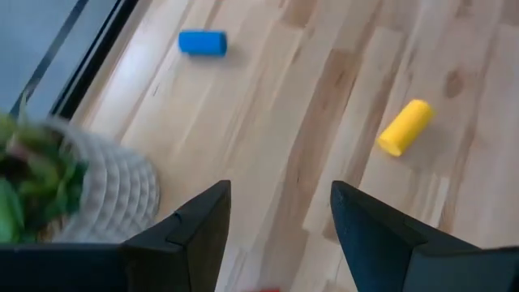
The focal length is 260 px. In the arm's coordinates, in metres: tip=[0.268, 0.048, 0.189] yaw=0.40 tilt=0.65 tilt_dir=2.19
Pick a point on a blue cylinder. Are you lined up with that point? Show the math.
Blue cylinder: at (204, 43)
Where the gripper would land if lowered straight down: (299, 214)
Error right in the picture ≈ -0.115 m
Error up in the picture ≈ 0.221 m
Picture right, in the arm's axes = (cos(yaw), sin(yaw)) = (cos(0.40), sin(0.40)) = (0.921, 0.389)
Picture up, in the arm's axes = (-sin(yaw), cos(yaw)) = (-0.389, 0.921)
Move = error right * picture right + error up * picture up = -0.115 * (0.921, 0.389) + 0.221 * (-0.389, 0.921) = (-0.192, 0.159) m
Target = tip + move = (0.268, 0.048) + (-0.192, 0.159) = (0.076, 0.207) m
Length of the move = sqrt((-0.192)^2 + 0.159^2) = 0.249 m
Lined up (within 0.02 m)? 0.249 >= 0.02, so no
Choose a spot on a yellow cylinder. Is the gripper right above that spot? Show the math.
Yellow cylinder: at (408, 125)
Where the gripper would land if lowered straight down: (299, 214)
Error right in the picture ≈ 0.121 m
Error up in the picture ≈ 0.090 m
Picture right, in the arm's axes = (cos(yaw), sin(yaw)) = (cos(0.40), sin(0.40)) = (0.921, 0.389)
Picture up, in the arm's axes = (-sin(yaw), cos(yaw)) = (-0.389, 0.921)
Move = error right * picture right + error up * picture up = 0.121 * (0.921, 0.389) + 0.090 * (-0.389, 0.921) = (0.076, 0.130) m
Target = tip + move = (0.268, 0.048) + (0.076, 0.130) = (0.344, 0.178) m
Length of the move = sqrt(0.076^2 + 0.130^2) = 0.151 m
Lined up (within 0.02 m)? 0.151 >= 0.02, so no
